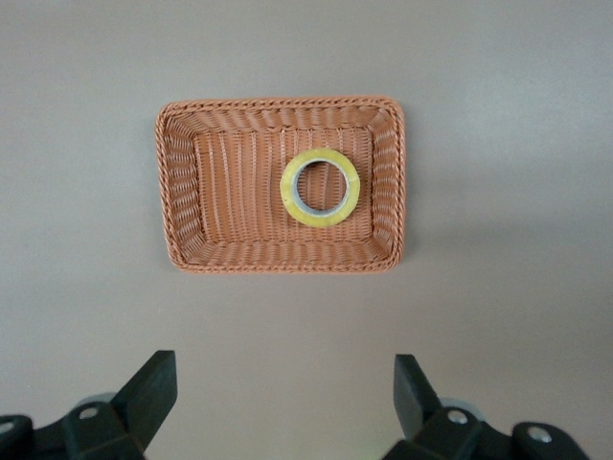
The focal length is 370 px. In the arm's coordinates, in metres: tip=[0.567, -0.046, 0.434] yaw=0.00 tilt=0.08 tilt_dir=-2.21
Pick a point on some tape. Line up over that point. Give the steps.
Tape: pixel (313, 218)
Where the gripper would land: (315, 232)
Error right in the picture ≈ -0.001 m
Error up in the picture ≈ 0.029 m
Picture right, in the arm's axes = (cos(yaw), sin(yaw)) = (cos(0.00), sin(0.00)) = (1.000, 0.000)
Picture up, in the arm's axes = (-sin(yaw), cos(yaw)) = (0.000, 1.000)
Move = error right × picture right + error up × picture up = -0.001 × (1.000, 0.000) + 0.029 × (0.000, 1.000) = (-0.001, 0.029) m
New position = tip + move = (0.567, -0.046) + (-0.001, 0.029) = (0.566, -0.017) m
Distance to move = √((-0.001)² + 0.029²) = 0.029 m
Lined up before moving (within 0.02 m)? 0.029 ≥ 0.02, so no
